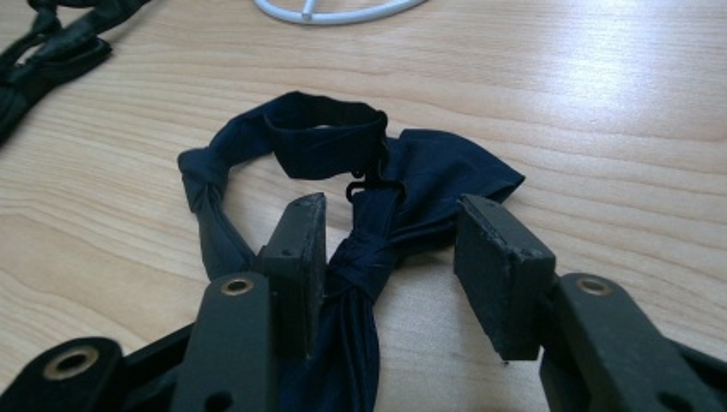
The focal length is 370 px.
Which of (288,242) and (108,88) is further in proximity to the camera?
(108,88)

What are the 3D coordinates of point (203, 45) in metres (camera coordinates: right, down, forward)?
(-0.092, -0.092, 0.213)

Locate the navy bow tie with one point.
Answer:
(343, 155)

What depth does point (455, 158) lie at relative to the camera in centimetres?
11.6

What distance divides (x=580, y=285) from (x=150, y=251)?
138 millimetres

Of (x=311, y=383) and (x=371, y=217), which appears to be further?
(x=371, y=217)

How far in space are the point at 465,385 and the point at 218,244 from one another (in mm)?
78

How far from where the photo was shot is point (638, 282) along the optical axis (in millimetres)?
105

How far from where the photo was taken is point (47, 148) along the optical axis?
0.183 m

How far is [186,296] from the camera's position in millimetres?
125

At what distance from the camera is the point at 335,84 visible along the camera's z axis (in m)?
0.174

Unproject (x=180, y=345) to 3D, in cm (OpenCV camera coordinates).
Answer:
(-3.2, 2.4, 6.4)

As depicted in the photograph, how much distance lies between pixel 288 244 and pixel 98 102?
18.8cm

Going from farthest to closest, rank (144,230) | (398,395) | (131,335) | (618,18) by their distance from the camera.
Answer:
(618,18), (144,230), (131,335), (398,395)

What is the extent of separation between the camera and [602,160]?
12.9cm

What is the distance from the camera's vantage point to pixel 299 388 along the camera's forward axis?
84 mm

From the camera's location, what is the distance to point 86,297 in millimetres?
131
